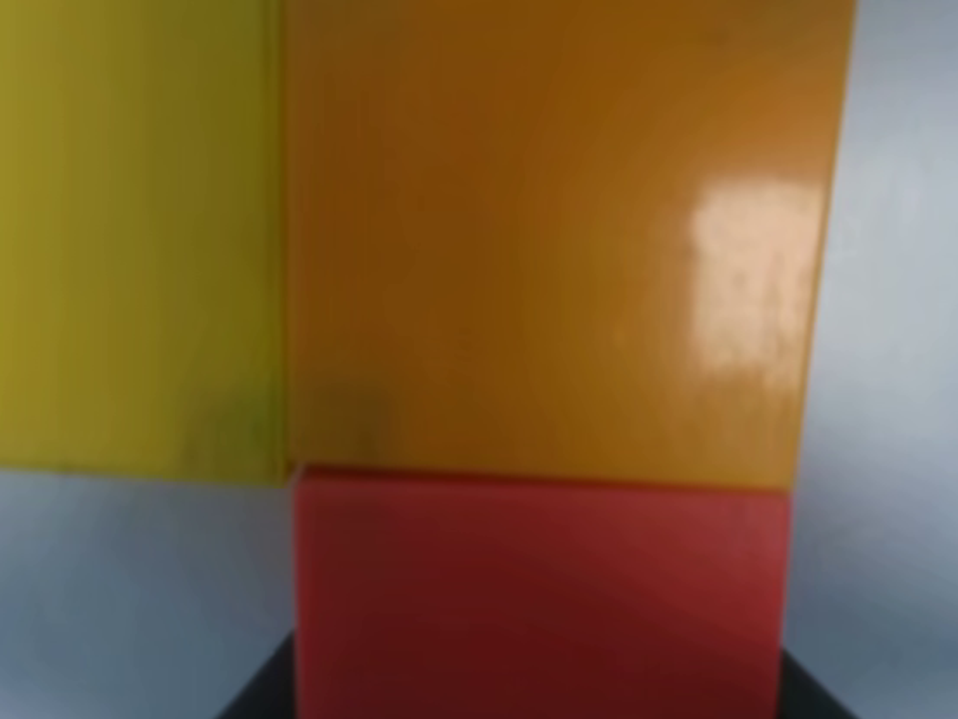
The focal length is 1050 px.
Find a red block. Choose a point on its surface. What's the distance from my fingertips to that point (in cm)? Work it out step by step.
Where the fingertips would meet: pixel (533, 668), depth ≈ 12.4 cm
Red block: pixel (539, 633), depth ≈ 7.8 cm
Forward = object depth - fingertip depth = 7.8 - 12.4 = -4.6 cm
Right of the fingertips ≈ -0.1 cm
Down from the fingertips ≈ -1.4 cm
Distance = √(forward² + right² + down²) = √((-4.6)² + (-0.1)² + (-1.4)²) = 4.8 cm
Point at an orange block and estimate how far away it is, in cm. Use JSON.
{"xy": [548, 233], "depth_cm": 7.3}
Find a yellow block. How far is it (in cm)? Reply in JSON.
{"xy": [106, 217], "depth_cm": 7.7}
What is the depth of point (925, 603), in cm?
12.1
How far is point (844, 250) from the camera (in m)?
0.110
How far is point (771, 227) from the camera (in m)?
0.073
